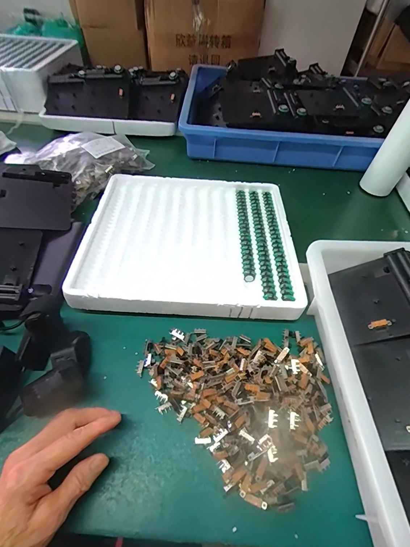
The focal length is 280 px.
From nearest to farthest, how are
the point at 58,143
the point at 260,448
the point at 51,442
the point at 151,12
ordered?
1. the point at 51,442
2. the point at 260,448
3. the point at 58,143
4. the point at 151,12

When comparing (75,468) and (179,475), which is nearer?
(75,468)

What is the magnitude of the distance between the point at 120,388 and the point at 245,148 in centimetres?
52.9

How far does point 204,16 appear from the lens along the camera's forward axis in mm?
1482

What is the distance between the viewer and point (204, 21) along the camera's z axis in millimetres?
1497

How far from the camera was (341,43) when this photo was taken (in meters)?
1.654

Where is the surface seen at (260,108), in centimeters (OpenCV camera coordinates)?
(11.5, -34.4, 57.5)

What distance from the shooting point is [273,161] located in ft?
2.047

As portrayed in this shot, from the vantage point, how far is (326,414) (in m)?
0.311

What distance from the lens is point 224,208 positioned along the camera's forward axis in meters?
0.508

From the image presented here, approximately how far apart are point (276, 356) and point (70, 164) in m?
0.495

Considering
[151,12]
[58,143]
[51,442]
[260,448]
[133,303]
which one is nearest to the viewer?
[51,442]

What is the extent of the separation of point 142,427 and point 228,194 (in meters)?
0.410

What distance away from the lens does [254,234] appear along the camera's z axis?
0.452 m

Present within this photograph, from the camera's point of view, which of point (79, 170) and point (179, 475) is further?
point (79, 170)

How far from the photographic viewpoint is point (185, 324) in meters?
0.379

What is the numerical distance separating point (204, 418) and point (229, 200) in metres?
0.369

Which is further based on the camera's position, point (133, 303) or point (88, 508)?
point (133, 303)

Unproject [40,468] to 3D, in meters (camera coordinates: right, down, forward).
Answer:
(-0.132, 0.157, 0.222)

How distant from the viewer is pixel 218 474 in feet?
0.901

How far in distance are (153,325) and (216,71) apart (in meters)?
0.767

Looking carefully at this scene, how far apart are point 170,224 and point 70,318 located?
0.686 feet

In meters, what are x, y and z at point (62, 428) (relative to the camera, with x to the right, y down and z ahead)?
(-0.130, 0.141, 0.252)
